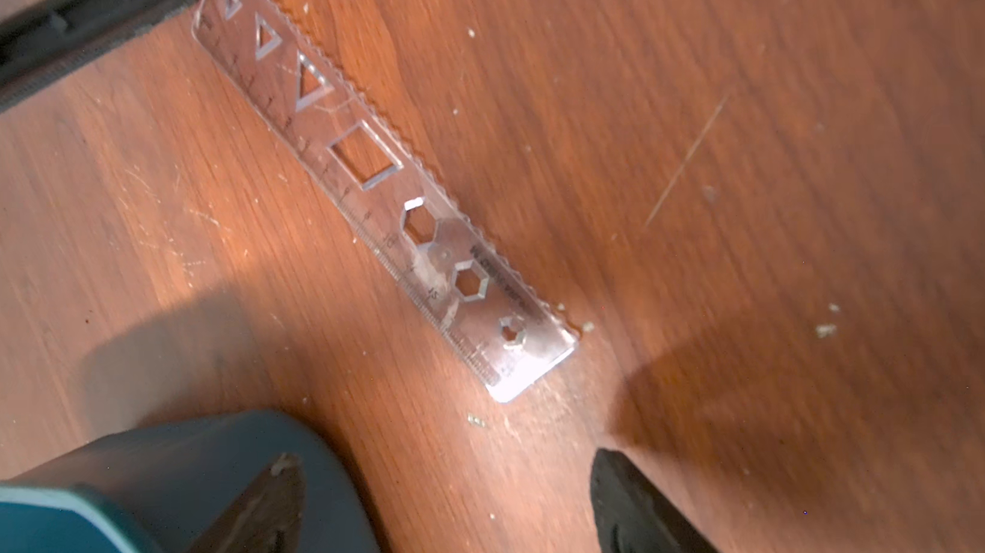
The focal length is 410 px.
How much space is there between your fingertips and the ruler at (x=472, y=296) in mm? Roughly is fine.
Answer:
49 mm
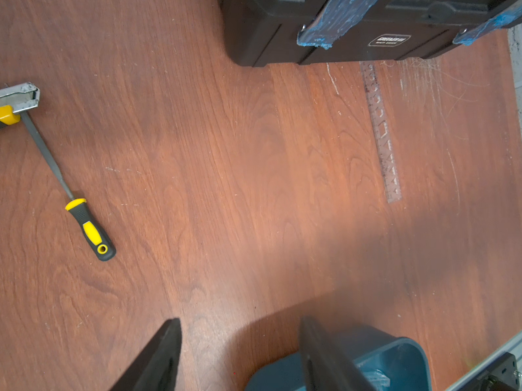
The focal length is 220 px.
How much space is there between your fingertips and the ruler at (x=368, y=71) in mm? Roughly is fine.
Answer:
394 mm
